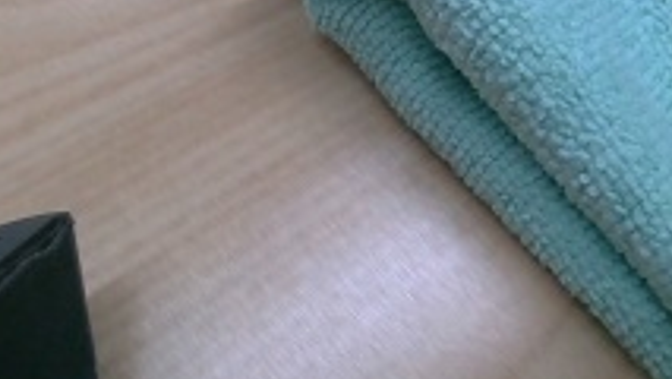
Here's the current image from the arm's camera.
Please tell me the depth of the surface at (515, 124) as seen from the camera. 3.5 inches.
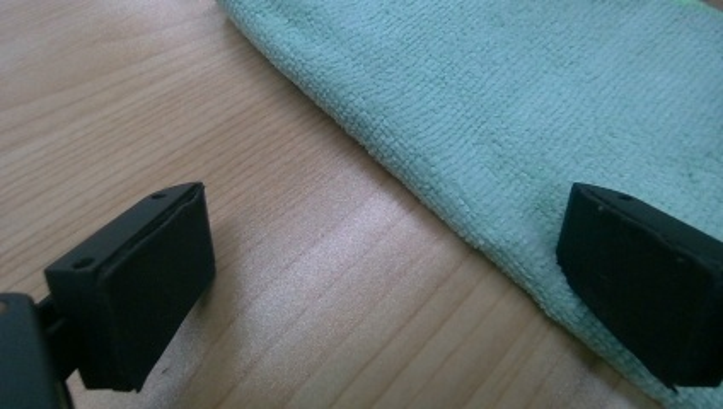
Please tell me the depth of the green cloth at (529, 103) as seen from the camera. 4.1 inches.
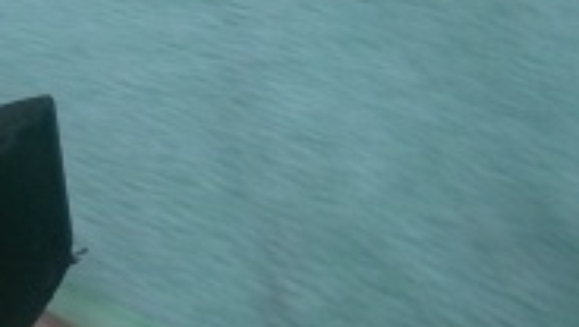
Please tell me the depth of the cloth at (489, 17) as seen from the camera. 5.9 inches.
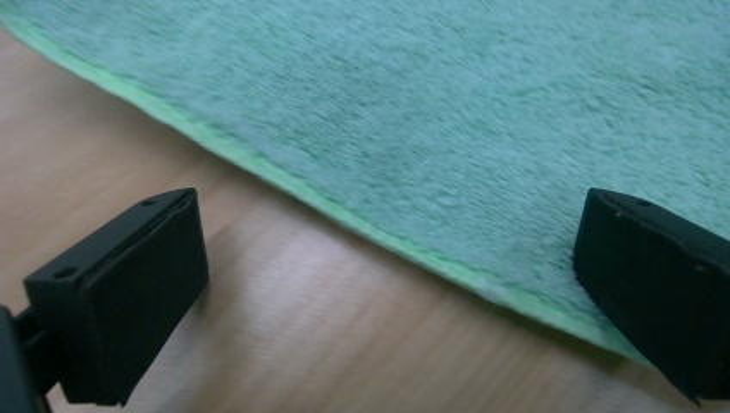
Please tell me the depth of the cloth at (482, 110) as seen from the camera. 4.0 inches.
